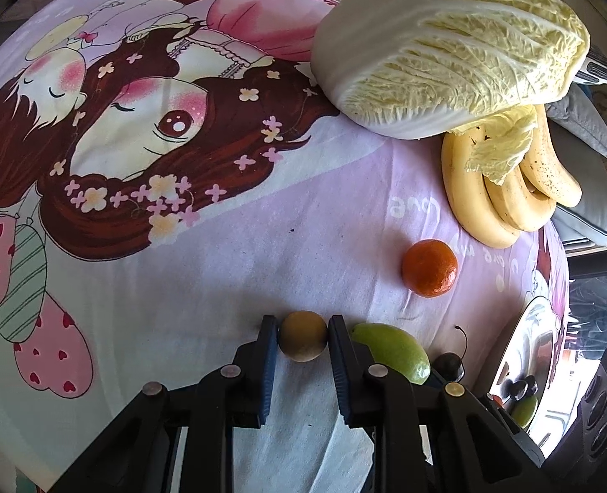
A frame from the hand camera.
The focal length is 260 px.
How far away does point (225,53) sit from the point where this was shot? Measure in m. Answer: roughly 0.139 metres
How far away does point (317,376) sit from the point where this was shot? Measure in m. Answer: roughly 0.131 metres
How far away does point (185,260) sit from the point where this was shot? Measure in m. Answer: roughly 0.118 metres
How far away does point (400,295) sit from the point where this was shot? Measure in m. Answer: roughly 0.158 metres
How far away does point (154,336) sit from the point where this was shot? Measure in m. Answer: roughly 0.106 metres
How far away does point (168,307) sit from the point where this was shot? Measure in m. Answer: roughly 0.111 metres
